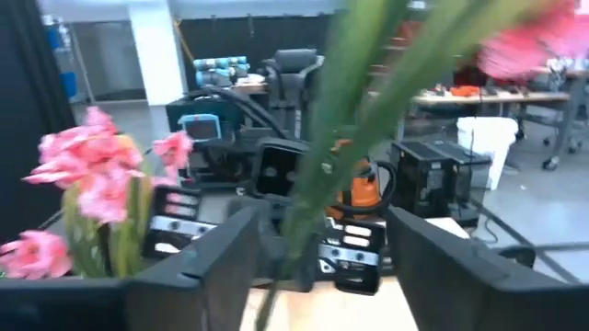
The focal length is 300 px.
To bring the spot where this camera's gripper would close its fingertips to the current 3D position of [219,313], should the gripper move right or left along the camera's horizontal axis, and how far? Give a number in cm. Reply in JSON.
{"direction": "left", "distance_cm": 2.8}

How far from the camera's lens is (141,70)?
4.493 metres

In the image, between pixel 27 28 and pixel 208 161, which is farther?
pixel 208 161

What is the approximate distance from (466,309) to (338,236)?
0.168 meters

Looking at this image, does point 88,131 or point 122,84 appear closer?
point 88,131

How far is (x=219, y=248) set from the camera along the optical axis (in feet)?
0.230

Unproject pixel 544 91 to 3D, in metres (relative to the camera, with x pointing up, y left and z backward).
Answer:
(0.786, -2.579, -3.051)

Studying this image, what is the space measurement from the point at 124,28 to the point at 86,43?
562mm

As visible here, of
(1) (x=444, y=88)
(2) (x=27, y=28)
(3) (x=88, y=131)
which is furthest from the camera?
(1) (x=444, y=88)

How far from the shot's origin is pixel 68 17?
3.916 meters

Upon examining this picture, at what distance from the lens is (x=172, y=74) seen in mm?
4537

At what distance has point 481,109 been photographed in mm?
3142

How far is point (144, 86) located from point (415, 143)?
4.065 m

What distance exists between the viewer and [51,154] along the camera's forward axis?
19.0cm

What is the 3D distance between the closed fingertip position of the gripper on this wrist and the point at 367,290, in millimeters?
140

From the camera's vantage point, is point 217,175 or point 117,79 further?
point 117,79

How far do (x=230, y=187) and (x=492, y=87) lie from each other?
306.1 cm

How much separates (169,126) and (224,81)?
598 mm

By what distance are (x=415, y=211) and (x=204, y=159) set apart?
1.796m

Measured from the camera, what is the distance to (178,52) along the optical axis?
4.446m

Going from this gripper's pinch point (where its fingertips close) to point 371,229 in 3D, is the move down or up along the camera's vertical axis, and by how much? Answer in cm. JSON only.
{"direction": "down", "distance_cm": 3.0}

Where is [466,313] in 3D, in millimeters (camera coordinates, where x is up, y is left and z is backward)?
(-32, -37, -64)

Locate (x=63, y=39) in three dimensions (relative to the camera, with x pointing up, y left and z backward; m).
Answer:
(1.615, 2.950, -3.731)

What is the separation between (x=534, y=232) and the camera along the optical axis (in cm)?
208.8

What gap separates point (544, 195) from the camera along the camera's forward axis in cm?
255.7

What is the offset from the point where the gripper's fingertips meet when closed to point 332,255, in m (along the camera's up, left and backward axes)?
(-0.048, -0.017, -0.116)

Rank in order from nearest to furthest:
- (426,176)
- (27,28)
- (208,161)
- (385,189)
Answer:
(27,28), (426,176), (385,189), (208,161)
